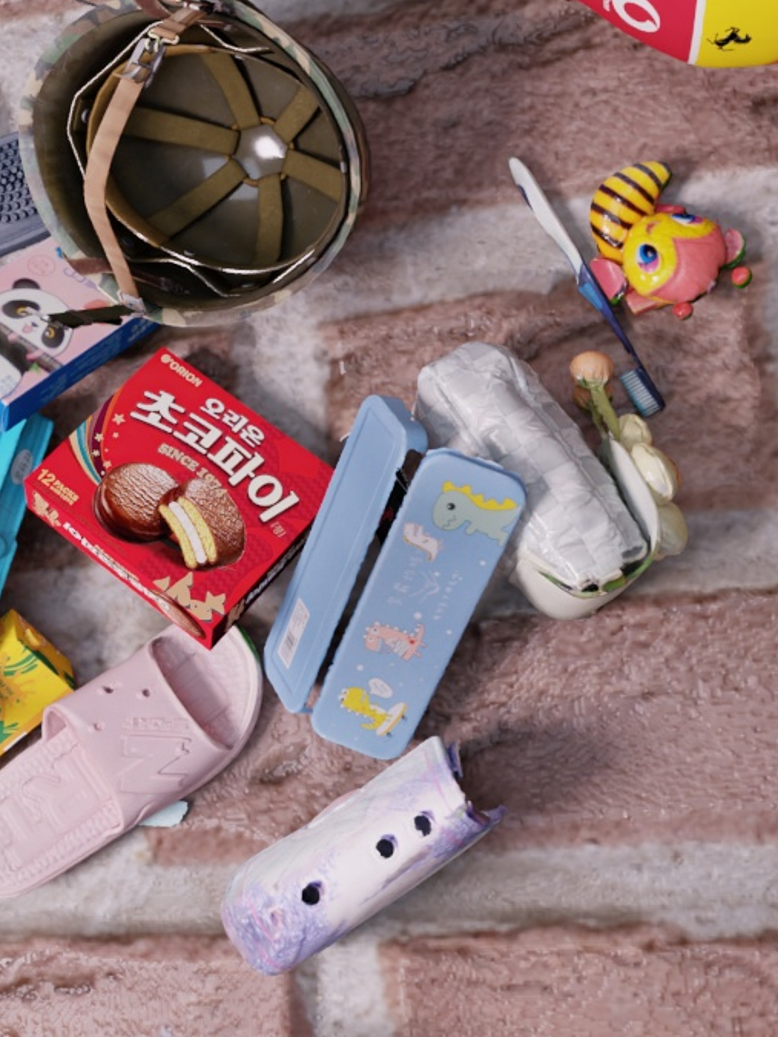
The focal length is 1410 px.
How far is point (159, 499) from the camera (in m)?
0.871
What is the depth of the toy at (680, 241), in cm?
85.2
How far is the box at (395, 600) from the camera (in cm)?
82.1
